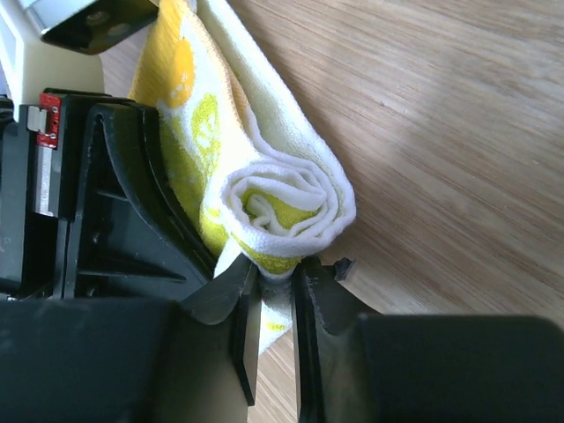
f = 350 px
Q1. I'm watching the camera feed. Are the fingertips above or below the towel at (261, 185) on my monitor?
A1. below

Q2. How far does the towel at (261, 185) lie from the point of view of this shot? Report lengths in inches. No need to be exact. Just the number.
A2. 5

